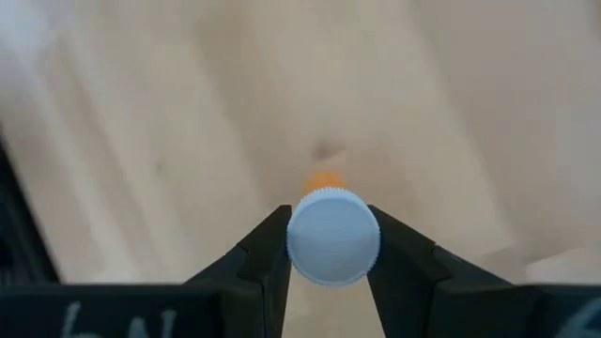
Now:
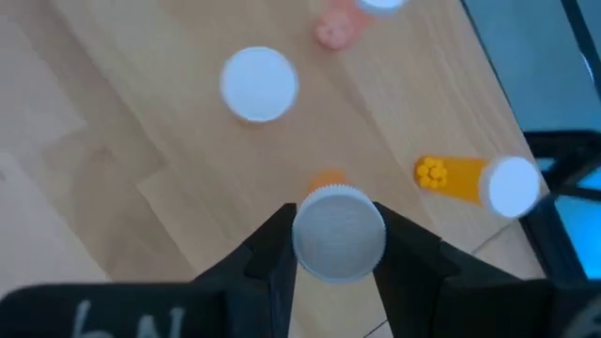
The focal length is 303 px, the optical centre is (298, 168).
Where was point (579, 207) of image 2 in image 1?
out of view
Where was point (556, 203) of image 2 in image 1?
out of view
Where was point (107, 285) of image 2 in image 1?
on the gripper
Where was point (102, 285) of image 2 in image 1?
on the gripper
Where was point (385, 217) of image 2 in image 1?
on the gripper
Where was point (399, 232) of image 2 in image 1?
on the gripper
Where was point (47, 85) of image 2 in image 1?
out of view
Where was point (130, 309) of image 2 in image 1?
on the gripper
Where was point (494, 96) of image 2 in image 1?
out of view
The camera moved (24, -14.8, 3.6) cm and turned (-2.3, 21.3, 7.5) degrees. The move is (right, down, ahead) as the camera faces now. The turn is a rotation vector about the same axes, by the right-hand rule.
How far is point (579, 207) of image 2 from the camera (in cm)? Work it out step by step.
Match in image 1: out of view, so can't triangulate
Depth by eye ≈ 24.1 cm
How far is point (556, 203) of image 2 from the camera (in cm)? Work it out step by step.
Match in image 1: out of view, so can't triangulate
Depth by eye ≈ 23.5 cm
